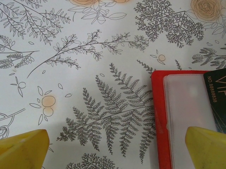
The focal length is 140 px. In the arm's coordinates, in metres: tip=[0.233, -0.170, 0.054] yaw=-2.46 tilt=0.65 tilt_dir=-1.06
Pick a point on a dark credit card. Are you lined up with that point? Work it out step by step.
Dark credit card: pixel (216, 88)
Spot straight below the gripper: (111, 128)
Error right in the picture ≈ 0.098 m
Error up in the picture ≈ 0.035 m
Picture right, in the arm's axes = (cos(yaw), sin(yaw)) = (cos(-2.46), sin(-2.46)) = (-0.777, -0.630)
Picture up, in the arm's axes = (-sin(yaw), cos(yaw)) = (0.630, -0.777)
Move = error right × picture right + error up × picture up = 0.098 × (-0.777, -0.630) + 0.035 × (0.630, -0.777) = (-0.054, -0.089) m
Goal = tip + move = (0.233, -0.170) + (-0.054, -0.089) = (0.179, -0.259) m
Distance to move = √((-0.054)² + (-0.089)²) = 0.104 m
Lined up (within 0.02 m)? 0.104 ≥ 0.02, so no
